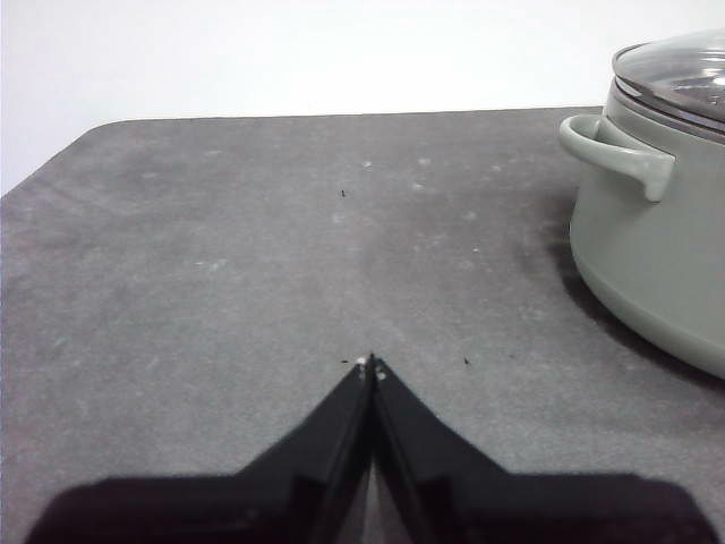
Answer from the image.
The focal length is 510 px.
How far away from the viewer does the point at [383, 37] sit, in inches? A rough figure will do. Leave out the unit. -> 28
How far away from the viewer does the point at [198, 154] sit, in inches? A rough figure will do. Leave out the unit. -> 24
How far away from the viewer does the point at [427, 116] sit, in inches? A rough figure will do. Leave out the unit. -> 29
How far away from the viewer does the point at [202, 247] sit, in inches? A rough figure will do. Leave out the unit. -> 17
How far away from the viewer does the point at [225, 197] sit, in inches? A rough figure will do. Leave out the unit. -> 20
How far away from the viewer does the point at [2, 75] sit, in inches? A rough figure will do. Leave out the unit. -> 27
